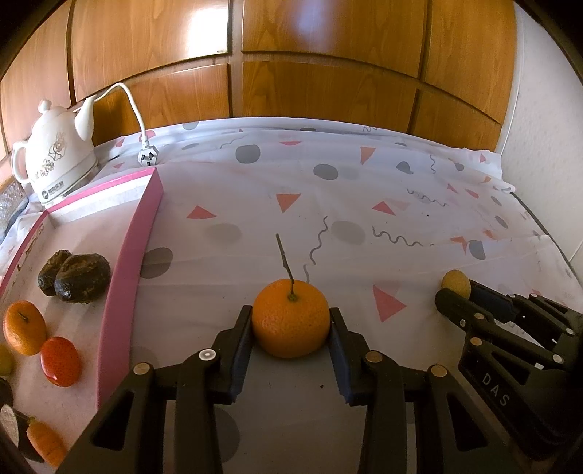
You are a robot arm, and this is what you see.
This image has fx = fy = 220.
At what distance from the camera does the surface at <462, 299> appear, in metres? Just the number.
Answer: 0.113
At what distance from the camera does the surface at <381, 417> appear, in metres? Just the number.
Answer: 0.047
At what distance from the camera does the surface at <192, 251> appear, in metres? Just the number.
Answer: 0.151
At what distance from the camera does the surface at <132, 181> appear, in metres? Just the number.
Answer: 0.181
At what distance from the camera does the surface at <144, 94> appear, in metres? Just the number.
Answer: 0.277
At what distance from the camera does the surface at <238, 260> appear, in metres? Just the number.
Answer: 0.149
